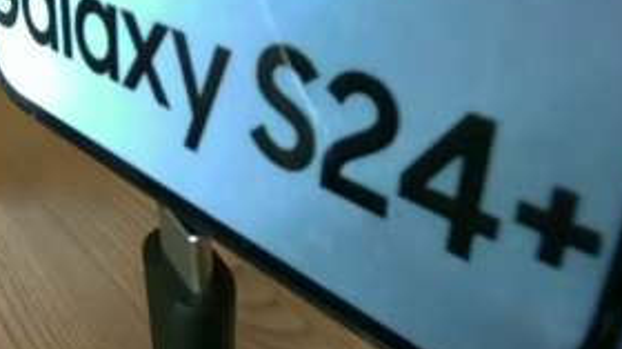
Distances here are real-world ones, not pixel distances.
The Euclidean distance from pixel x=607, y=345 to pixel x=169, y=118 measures thirty-five millimetres.
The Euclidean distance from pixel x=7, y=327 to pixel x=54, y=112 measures six hundred thirteen millimetres.
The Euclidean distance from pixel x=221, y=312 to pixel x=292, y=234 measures thirty-four millimetres.
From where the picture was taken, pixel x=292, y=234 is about fifty-one millimetres away.
